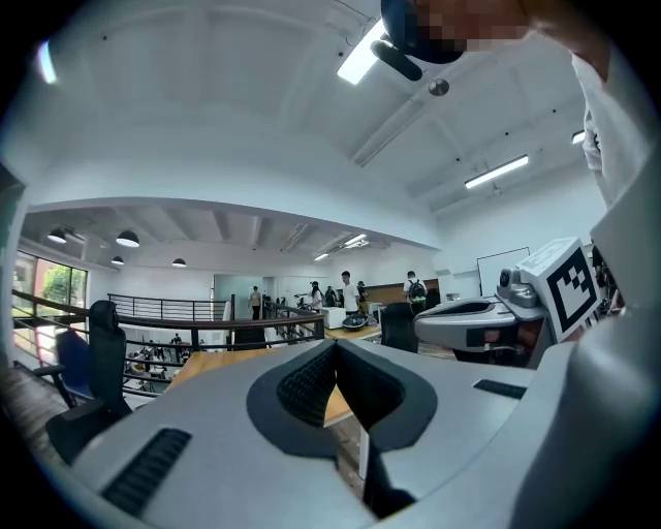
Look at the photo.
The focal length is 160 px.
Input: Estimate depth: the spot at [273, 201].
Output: ~160 centimetres.
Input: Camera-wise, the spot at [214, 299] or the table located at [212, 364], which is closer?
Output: The table located at [212, 364].
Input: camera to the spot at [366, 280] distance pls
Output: ~568 centimetres.
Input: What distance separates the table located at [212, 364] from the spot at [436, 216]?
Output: ~507 centimetres.
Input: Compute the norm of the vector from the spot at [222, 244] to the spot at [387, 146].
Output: ~613 centimetres.
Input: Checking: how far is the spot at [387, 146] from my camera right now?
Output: ~215 centimetres.
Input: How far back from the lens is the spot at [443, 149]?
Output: ~201 centimetres.
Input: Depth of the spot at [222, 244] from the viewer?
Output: ~529 centimetres.
